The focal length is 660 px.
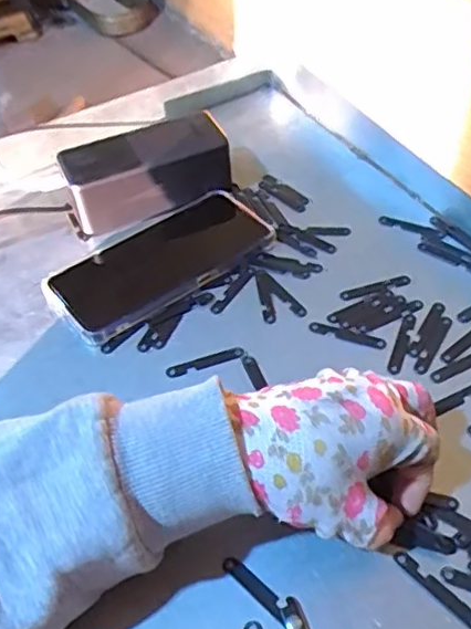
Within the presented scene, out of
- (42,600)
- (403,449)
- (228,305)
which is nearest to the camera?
(42,600)

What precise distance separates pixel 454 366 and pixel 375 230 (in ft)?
0.454

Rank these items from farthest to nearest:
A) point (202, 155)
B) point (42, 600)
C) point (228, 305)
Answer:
point (202, 155)
point (228, 305)
point (42, 600)

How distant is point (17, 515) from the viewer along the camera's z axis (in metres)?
0.284

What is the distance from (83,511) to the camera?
0.280m

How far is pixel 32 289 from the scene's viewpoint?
0.493m

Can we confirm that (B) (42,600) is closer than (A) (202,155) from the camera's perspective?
Yes

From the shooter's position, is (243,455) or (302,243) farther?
(302,243)

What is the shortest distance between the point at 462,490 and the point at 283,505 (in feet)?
0.401

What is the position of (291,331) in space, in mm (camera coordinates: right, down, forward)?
(38, 11, 447)

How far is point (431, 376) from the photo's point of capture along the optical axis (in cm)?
41.3

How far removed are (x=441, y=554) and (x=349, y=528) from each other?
0.213 feet

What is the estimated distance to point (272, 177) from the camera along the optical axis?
22.08 inches

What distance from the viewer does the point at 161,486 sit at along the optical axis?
0.290m

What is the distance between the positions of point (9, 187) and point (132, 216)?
0.118 meters

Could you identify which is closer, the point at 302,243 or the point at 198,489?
the point at 198,489

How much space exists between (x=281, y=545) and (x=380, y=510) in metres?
0.063

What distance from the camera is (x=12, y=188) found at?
1.876 feet

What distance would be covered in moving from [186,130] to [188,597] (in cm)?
35.8

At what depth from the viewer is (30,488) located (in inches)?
11.29

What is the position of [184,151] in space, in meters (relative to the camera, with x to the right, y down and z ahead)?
(-0.039, -0.123, 0.512)

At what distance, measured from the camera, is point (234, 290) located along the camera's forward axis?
18.96 inches

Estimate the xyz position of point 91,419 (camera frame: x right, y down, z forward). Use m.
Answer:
(-0.064, 0.047, 0.295)
